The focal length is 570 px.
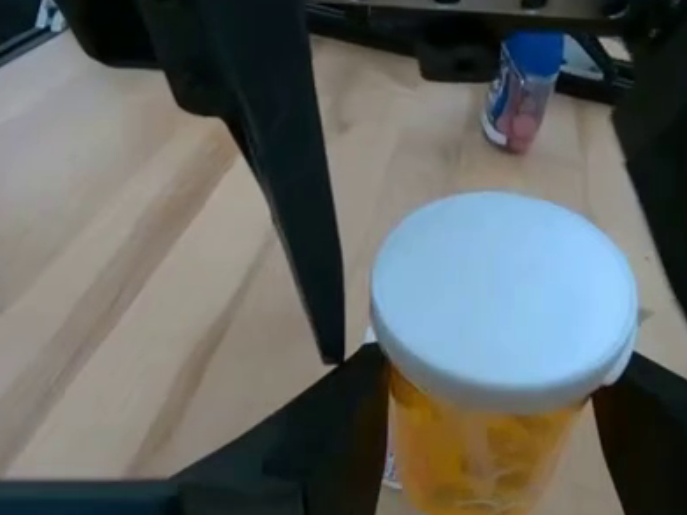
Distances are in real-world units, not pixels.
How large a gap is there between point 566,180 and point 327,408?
0.368 meters

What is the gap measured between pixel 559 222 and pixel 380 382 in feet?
0.130

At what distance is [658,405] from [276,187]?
0.065 m

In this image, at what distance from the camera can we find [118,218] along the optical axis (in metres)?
0.324

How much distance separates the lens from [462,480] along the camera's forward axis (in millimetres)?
99

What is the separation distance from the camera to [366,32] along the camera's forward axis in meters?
0.523

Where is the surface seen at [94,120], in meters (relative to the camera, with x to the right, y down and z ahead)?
(-0.157, -0.087, 0.392)

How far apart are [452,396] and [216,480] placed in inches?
1.37

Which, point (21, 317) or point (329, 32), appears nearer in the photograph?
point (21, 317)

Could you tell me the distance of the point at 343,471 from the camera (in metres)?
0.072

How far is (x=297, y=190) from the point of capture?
0.094 meters

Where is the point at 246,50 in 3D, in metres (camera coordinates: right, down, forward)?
(-0.015, -0.033, 0.094)

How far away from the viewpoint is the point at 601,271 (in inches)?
3.34

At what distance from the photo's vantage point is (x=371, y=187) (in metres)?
0.368

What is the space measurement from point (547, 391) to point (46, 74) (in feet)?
1.461

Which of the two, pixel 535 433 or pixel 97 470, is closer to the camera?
pixel 535 433

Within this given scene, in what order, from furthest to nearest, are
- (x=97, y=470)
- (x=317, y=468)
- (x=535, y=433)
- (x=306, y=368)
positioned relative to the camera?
(x=306, y=368) > (x=97, y=470) > (x=535, y=433) > (x=317, y=468)

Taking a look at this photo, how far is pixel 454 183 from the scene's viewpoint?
37.9 centimetres

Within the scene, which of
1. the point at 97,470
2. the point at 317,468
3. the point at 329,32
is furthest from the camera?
the point at 329,32

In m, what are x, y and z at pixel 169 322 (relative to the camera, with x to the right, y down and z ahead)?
(-0.078, 0.030, 0.274)

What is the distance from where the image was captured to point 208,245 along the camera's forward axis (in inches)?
12.38

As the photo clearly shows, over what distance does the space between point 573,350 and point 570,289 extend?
0.010m
